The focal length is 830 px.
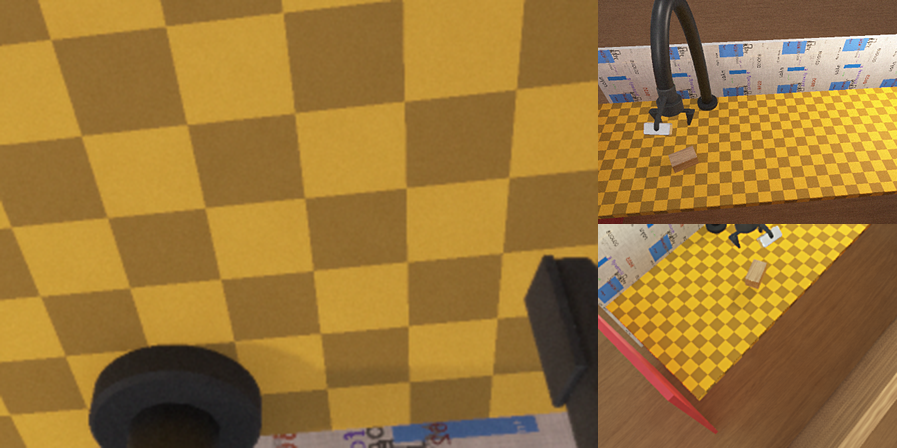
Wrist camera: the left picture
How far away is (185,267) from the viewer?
38.2 centimetres

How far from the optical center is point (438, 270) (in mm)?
389

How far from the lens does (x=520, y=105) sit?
333 millimetres

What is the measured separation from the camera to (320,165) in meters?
0.348

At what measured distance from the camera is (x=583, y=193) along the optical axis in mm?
363

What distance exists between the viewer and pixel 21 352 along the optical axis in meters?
0.416

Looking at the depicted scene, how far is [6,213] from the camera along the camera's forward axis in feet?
1.174
